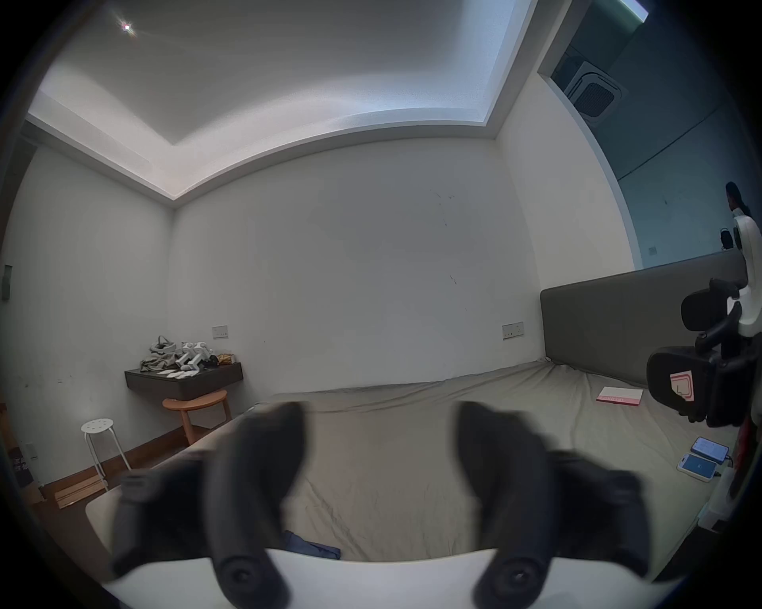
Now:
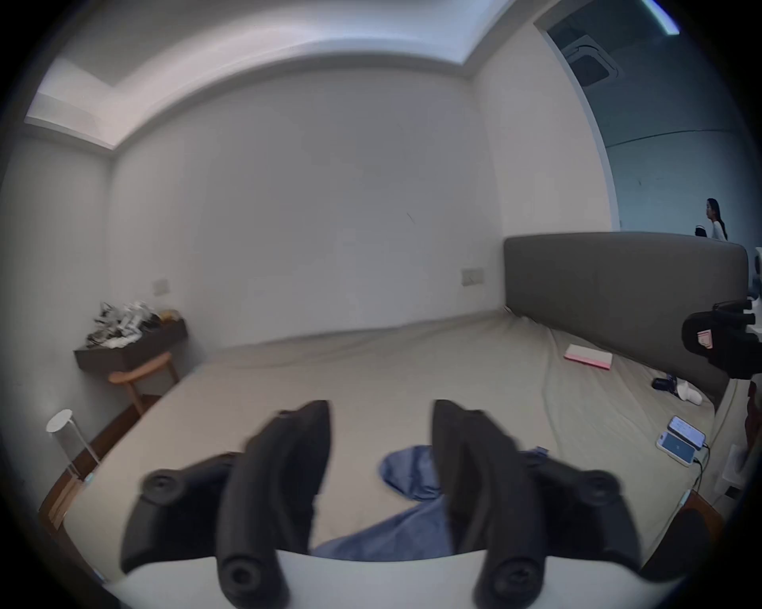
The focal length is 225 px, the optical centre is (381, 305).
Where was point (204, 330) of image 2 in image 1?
[261, 375]
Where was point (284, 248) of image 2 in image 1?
[339, 307]
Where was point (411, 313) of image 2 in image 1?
[456, 368]
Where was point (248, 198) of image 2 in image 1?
[306, 261]
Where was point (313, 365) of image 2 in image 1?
[364, 413]
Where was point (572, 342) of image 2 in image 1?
[606, 384]
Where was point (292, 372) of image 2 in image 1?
[344, 419]
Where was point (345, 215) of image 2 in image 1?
[394, 279]
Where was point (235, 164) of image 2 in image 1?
[294, 229]
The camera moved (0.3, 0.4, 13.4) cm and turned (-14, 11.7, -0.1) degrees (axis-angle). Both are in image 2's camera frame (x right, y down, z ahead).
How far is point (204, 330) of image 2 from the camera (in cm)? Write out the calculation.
Same point in image 1: (261, 375)
Lens distortion: too large to triangulate
Depth ≈ 121.8 cm
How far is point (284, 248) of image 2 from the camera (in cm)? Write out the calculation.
Same point in image 1: (339, 307)
Lens distortion: too large to triangulate
Depth ≈ 121.0 cm
